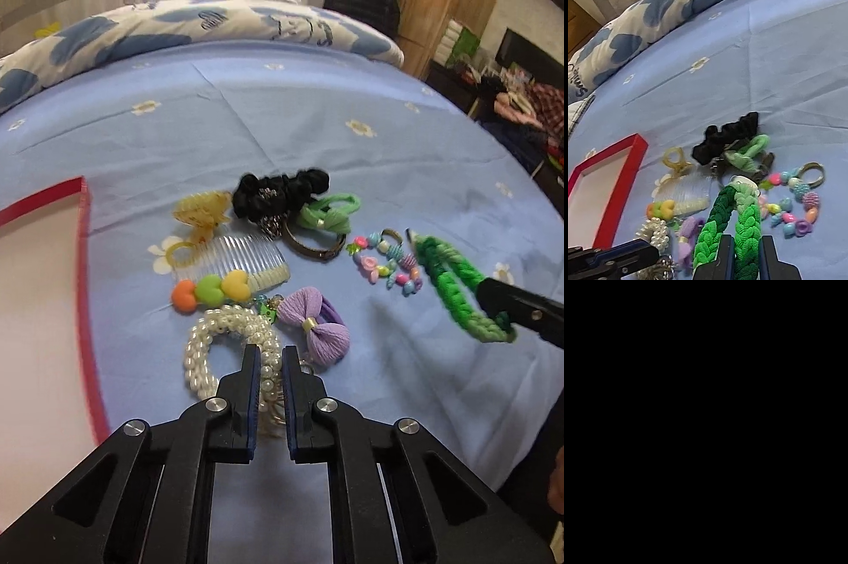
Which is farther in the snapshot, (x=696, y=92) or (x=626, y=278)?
(x=696, y=92)

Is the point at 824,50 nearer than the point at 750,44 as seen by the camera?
Yes

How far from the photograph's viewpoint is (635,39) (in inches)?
36.29

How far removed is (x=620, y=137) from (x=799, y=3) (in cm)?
47.6

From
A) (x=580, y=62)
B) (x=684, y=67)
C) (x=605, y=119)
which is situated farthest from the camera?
(x=580, y=62)

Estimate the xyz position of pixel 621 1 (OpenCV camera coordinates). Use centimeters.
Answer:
(-65.6, -103.2, 162.1)

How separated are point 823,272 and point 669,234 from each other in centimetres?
15.9

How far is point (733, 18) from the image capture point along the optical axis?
62.8 centimetres

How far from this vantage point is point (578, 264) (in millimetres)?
190

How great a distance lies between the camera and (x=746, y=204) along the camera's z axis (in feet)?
0.45

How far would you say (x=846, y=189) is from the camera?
0.17 m

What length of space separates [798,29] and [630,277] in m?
0.44

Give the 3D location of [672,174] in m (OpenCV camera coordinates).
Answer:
(-0.045, 0.043, 0.323)

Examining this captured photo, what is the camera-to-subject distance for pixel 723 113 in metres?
0.35

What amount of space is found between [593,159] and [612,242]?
237mm

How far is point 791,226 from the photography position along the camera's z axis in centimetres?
17.4

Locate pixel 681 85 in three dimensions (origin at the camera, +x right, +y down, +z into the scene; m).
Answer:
(-0.054, -0.109, 0.502)

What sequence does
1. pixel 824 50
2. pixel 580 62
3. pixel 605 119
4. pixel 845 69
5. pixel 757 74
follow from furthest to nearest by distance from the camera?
pixel 580 62, pixel 605 119, pixel 757 74, pixel 824 50, pixel 845 69

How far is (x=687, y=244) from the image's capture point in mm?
208

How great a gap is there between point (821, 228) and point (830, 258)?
0.03m

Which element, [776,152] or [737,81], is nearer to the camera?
[776,152]

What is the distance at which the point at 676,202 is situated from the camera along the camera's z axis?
10.81 inches

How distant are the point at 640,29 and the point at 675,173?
2.573 feet
